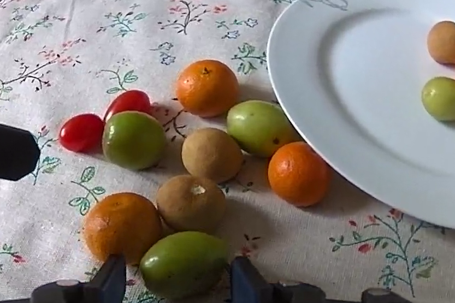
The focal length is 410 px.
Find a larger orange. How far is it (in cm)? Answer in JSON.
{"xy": [207, 87], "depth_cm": 21.0}
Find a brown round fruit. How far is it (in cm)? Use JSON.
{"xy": [188, 202], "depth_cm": 17.0}
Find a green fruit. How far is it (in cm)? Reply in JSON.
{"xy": [185, 264], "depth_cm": 13.8}
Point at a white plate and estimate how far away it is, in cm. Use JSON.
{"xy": [349, 62], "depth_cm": 22.1}
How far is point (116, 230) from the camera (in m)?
0.166
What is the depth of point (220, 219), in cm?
17.9
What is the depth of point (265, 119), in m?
0.190
